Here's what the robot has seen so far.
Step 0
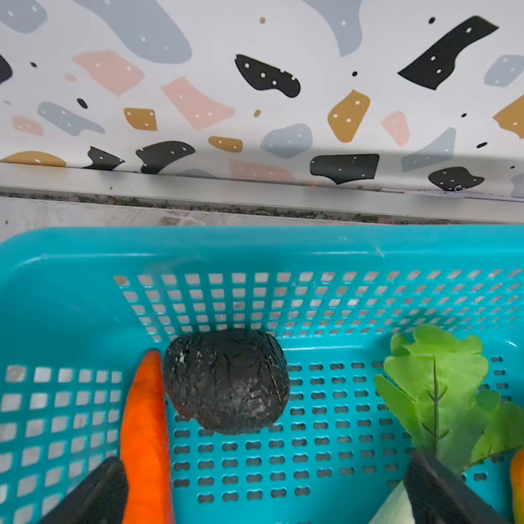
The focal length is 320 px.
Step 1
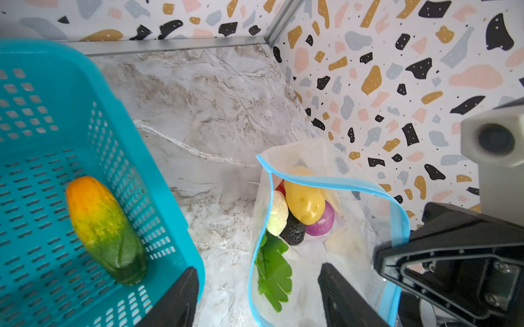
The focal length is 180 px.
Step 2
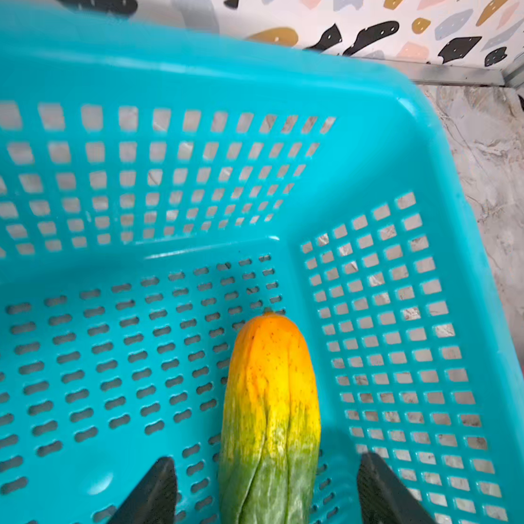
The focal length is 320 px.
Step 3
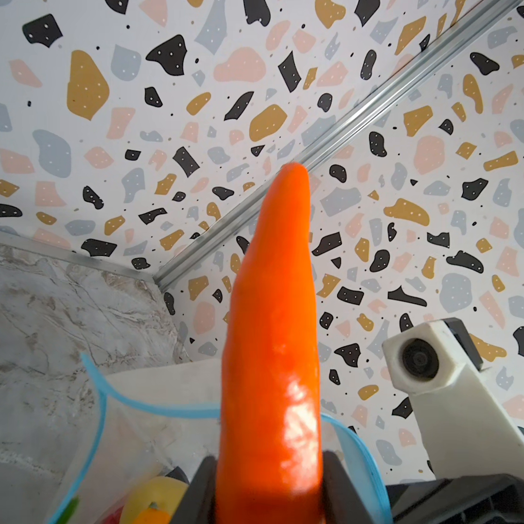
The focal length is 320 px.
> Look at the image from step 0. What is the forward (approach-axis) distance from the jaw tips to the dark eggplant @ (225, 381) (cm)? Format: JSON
{"result_cm": 6.7}
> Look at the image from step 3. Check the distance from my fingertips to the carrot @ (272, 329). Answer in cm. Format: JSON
{"result_cm": 4.7}
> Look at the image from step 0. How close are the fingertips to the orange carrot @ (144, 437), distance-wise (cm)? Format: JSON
{"result_cm": 11.6}
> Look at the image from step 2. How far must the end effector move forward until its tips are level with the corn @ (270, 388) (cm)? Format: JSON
{"result_cm": 5.4}
